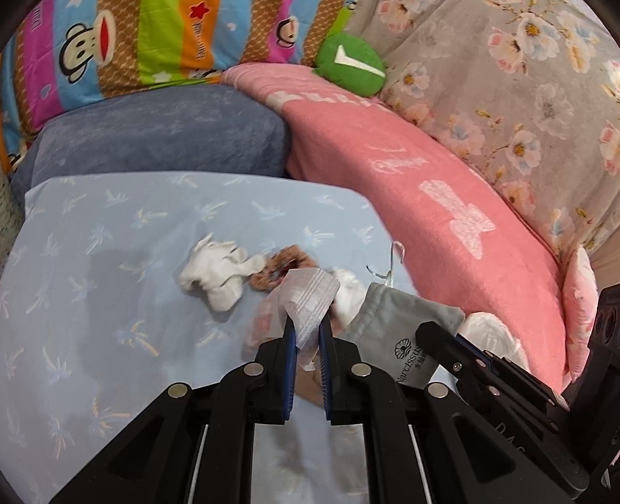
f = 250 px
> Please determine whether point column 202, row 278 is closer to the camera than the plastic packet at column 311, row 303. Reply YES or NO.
NO
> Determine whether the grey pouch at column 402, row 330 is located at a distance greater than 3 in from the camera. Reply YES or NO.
YES
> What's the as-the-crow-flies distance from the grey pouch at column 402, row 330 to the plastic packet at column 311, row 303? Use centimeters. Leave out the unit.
8.6
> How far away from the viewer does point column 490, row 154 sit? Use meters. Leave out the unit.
0.772
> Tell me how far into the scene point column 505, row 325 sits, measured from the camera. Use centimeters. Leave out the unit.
37.4
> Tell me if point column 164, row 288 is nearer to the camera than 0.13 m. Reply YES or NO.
NO
